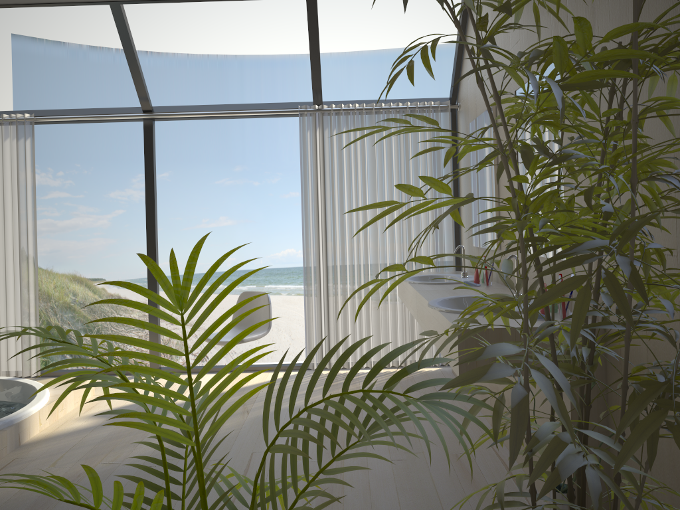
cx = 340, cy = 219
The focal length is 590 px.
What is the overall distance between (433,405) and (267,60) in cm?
1486

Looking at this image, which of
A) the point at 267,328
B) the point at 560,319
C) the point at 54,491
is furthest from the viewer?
the point at 267,328

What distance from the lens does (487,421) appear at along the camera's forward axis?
11.1 ft

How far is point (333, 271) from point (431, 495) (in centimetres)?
234

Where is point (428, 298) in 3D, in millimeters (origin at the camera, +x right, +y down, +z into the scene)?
(449, 399, 2977)

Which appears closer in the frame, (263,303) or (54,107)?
(263,303)

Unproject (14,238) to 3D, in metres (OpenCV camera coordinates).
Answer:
(-2.56, 0.15, 4.62)

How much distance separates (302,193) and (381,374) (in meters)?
1.53

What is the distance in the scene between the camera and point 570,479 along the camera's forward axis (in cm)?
104

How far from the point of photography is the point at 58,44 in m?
13.5

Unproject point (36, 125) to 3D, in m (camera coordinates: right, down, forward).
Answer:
(-6.79, -2.10, 13.15)

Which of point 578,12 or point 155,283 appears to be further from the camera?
point 155,283

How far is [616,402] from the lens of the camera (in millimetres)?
2044

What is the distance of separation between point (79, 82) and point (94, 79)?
0.35 metres

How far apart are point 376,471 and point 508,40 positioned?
234cm

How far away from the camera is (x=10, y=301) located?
4.63m

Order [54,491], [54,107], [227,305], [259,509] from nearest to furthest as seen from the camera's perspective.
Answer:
[54,491]
[259,509]
[54,107]
[227,305]

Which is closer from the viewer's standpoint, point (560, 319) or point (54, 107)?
point (560, 319)

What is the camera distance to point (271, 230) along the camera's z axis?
1500 cm

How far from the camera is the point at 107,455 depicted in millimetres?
3050

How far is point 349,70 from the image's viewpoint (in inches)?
589

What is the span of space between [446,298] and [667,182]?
200cm

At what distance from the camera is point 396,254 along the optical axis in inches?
181
